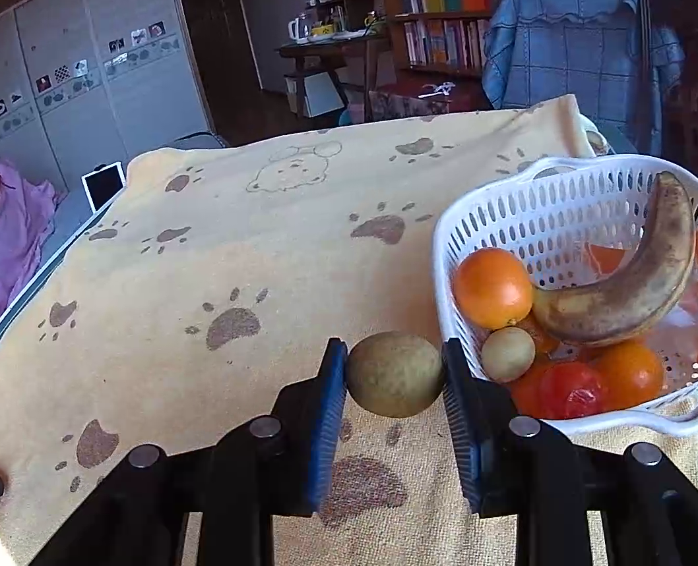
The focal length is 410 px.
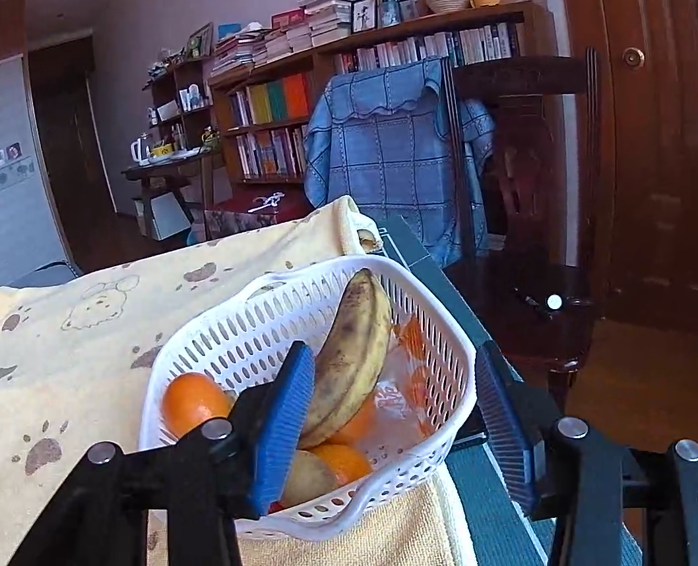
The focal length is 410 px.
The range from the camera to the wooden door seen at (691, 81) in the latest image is 75.4 cm.
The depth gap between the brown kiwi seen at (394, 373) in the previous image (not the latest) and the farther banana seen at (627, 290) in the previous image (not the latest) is 4.0 cm.
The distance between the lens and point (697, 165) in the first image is 70.5 cm.
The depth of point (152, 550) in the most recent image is 17.9 cm.
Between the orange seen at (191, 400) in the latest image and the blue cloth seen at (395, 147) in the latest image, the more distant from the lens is the blue cloth.
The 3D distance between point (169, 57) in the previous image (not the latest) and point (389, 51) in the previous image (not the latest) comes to 227.9 cm.
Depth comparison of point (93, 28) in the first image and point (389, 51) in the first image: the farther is point (93, 28) in the first image.
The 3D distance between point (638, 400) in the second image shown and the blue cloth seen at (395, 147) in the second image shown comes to 106.5 cm.
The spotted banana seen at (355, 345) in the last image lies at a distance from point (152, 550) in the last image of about 17.7 cm.
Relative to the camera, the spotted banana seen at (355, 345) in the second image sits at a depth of 19.0 cm.
